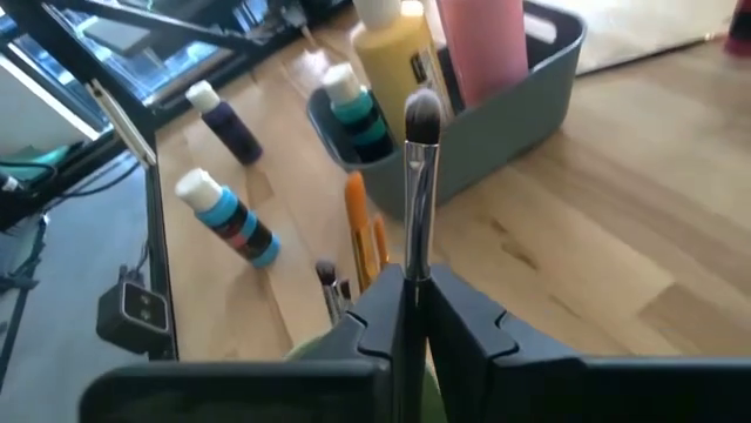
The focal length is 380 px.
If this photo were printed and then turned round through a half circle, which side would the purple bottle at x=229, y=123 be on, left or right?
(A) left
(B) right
(B) right
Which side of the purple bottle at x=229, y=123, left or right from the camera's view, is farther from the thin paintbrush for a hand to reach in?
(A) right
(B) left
(B) left
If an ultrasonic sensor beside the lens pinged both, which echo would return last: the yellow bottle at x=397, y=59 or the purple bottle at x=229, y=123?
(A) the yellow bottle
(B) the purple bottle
(B) the purple bottle
